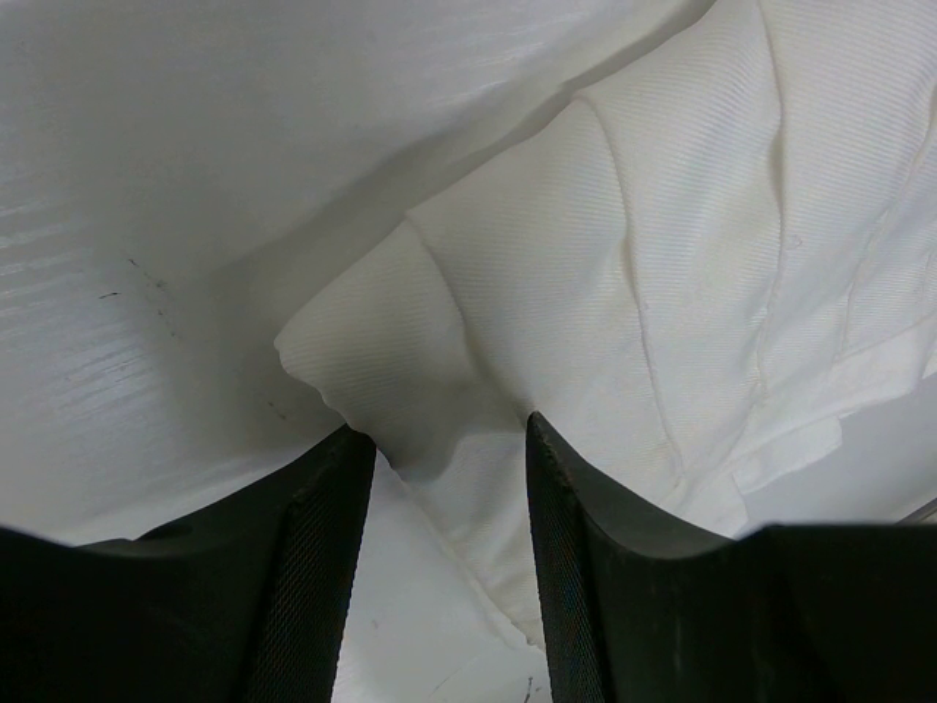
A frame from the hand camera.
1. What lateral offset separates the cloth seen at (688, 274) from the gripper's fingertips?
right by 6.4 cm
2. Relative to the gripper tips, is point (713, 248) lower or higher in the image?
higher
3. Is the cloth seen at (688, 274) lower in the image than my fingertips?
no
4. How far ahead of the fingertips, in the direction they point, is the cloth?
3.2 cm
